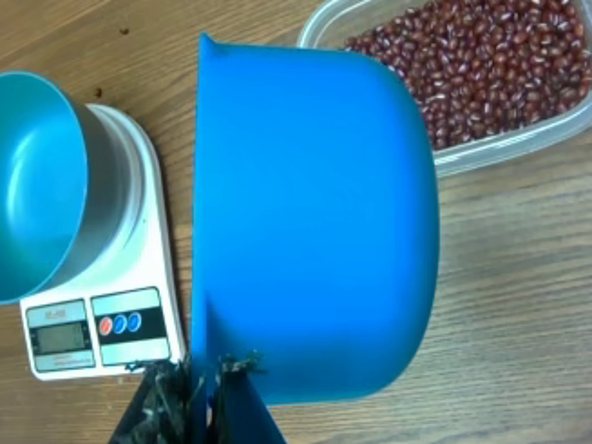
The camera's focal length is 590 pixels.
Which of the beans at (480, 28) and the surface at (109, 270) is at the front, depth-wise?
beans at (480, 28)
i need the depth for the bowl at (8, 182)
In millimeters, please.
461
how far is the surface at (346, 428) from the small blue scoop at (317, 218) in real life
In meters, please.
0.329
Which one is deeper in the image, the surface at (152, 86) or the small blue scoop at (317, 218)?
surface at (152, 86)
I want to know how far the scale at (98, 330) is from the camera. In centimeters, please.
45.4
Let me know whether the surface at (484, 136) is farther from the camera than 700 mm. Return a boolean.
false
